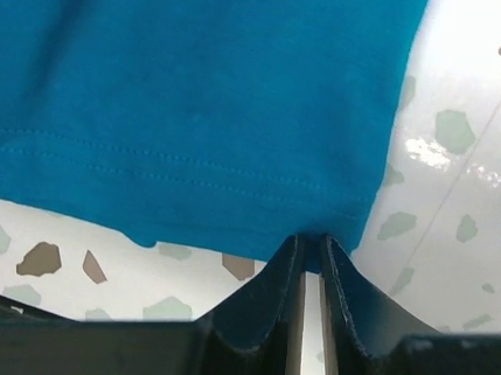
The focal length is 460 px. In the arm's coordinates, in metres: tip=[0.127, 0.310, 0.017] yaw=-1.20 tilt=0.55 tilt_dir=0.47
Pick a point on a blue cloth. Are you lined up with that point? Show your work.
Blue cloth: pixel (172, 74)
Spot straight below the gripper: (311, 247)
Error right in the picture: about -0.041 m
Error up in the picture: about 0.055 m
Picture right, in the arm's axes = (cos(yaw), sin(yaw)) = (cos(-1.20), sin(-1.20)) = (0.362, -0.932)
Picture up, in the arm's axes = (-sin(yaw), cos(yaw)) = (0.932, 0.362)
Move = error right * picture right + error up * picture up = -0.041 * (0.362, -0.932) + 0.055 * (0.932, 0.362) = (0.036, 0.058) m
New position = tip + move = (0.127, 0.310) + (0.036, 0.058) = (0.163, 0.368) m
Length of the move = sqrt(0.036^2 + 0.058^2) = 0.068 m
Lined up (within 0.02 m)? 0.068 >= 0.02, so no
